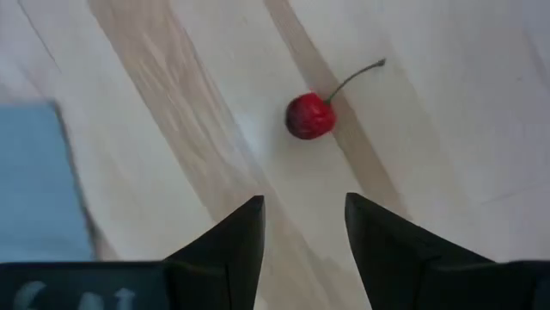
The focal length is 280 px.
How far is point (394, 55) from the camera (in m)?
0.128
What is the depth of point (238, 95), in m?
0.151
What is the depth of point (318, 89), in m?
0.140
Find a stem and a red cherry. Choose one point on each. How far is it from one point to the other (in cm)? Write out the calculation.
Stem: at (381, 63), depth ≈ 13.0 cm
Red cherry: at (310, 112), depth ≈ 12.7 cm
Difference across the image ≈ 4.1 cm
Depth difference = 13.0 - 12.7 = 0.3 cm
Total distance = √(difference across the image² + depth difference²) = √(4.1² + 0.3²) = 4.1 cm
